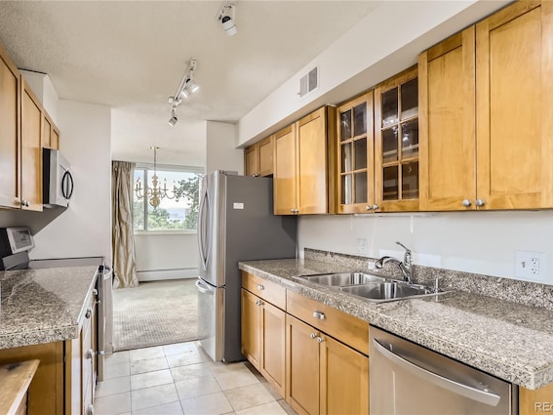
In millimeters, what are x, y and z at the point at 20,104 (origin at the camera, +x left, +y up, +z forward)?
(1533, 615, 2081)

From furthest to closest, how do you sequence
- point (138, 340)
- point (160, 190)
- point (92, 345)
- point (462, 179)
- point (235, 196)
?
point (160, 190)
point (138, 340)
point (235, 196)
point (92, 345)
point (462, 179)

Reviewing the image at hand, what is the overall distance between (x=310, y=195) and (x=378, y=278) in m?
0.84

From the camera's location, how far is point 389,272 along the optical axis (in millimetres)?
2292

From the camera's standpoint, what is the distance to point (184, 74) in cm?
271

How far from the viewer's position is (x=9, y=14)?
1.92m

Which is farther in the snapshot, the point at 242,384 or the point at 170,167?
the point at 170,167

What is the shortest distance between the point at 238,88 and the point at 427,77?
1.75 meters

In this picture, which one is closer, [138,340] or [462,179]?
[462,179]

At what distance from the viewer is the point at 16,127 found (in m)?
2.01

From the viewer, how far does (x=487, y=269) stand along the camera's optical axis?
5.49ft

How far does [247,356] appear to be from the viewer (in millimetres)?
3004

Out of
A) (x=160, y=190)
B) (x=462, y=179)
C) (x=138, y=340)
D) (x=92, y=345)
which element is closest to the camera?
(x=462, y=179)

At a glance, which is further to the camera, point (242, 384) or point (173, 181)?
point (173, 181)

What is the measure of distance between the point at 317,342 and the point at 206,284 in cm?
164

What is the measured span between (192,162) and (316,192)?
479 centimetres

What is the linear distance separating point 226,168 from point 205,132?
626mm

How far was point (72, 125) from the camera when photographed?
3.31m

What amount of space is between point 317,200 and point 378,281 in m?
0.77

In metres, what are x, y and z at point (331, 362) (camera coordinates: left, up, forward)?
(-0.30, -0.84, 1.83)

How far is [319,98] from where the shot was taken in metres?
2.41

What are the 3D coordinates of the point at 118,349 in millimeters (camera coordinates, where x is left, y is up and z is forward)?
(1588, -1423, 3460)

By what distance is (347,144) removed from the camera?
8.03 feet
